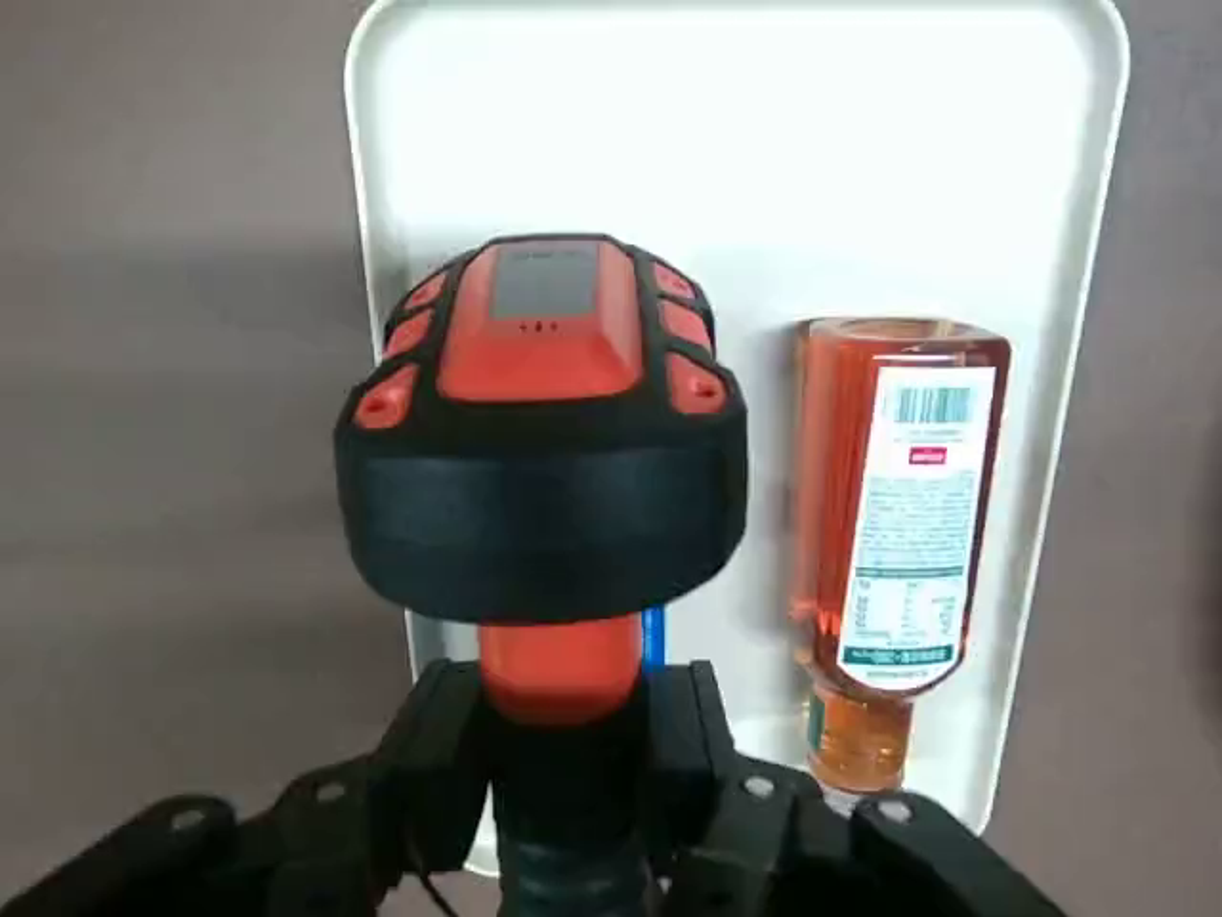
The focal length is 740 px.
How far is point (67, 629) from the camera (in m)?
0.32
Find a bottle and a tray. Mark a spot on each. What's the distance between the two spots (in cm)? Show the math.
Bottle: at (898, 392), depth ~ 23.0 cm
Tray: at (846, 157), depth ~ 26.4 cm
Offset in the image plane ~ 8.8 cm
Depth offset = 26.4 - 23.0 = 3.4 cm
Straight-line distance = sqrt(offset in the image plane**2 + depth offset**2) = sqrt(8.8**2 + 3.4**2) = 9.4 cm
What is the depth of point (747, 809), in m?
0.10
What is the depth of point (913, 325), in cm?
26.7
